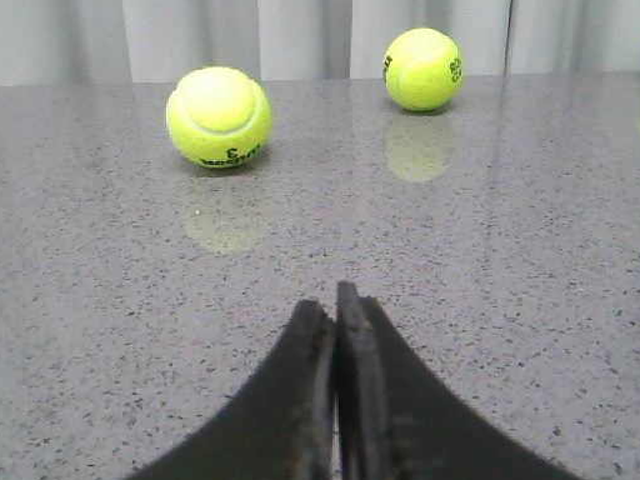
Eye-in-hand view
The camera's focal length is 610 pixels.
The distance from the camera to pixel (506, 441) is 0.072 m.
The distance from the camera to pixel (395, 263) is 0.306 m.
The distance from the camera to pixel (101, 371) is 0.244 m.
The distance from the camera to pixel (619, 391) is 0.220 m.
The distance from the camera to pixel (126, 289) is 0.297 m.
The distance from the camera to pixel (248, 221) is 0.356 m.
